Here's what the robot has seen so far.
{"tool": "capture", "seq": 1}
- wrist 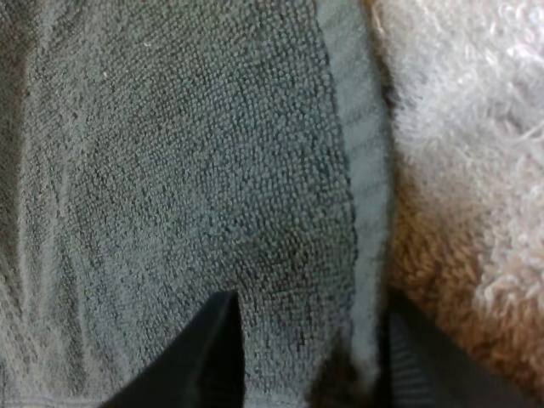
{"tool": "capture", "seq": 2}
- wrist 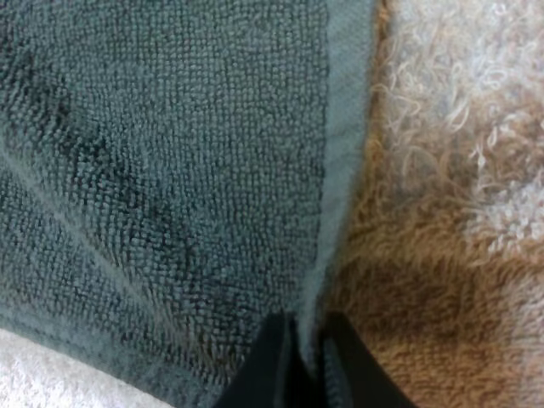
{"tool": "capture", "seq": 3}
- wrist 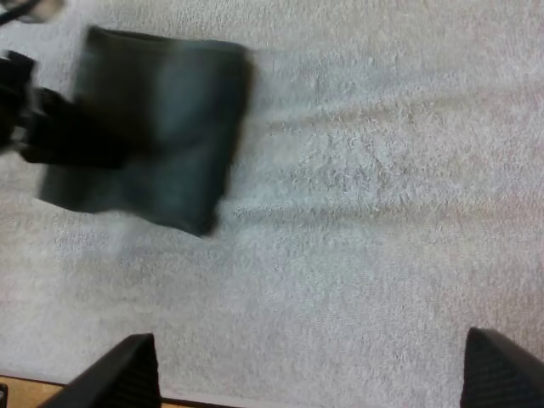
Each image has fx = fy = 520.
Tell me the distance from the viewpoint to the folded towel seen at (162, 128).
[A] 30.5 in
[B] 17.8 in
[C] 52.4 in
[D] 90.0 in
B
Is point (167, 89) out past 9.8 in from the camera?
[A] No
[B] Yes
B
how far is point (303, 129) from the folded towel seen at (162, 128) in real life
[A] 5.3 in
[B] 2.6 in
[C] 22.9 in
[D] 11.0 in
A
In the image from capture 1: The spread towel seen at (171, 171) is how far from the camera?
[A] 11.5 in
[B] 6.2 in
B
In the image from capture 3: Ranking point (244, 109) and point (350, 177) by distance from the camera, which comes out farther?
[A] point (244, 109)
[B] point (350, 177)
A
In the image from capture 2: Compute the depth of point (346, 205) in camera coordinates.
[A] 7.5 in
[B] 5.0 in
B
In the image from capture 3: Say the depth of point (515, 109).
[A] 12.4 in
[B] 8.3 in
A
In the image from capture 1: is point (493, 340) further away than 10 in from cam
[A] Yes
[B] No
B
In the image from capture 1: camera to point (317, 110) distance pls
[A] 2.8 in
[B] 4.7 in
B
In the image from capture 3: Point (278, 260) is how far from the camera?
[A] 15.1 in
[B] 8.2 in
A
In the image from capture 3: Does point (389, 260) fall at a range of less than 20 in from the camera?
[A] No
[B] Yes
B
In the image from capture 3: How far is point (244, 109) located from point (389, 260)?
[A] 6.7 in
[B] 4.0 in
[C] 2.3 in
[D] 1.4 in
A
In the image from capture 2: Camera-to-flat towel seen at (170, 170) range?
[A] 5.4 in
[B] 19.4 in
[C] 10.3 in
A
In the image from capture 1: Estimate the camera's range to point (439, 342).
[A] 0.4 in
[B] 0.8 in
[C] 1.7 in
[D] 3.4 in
D
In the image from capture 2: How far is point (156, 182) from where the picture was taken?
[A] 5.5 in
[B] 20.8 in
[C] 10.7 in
A
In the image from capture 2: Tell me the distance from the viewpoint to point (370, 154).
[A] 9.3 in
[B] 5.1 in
B
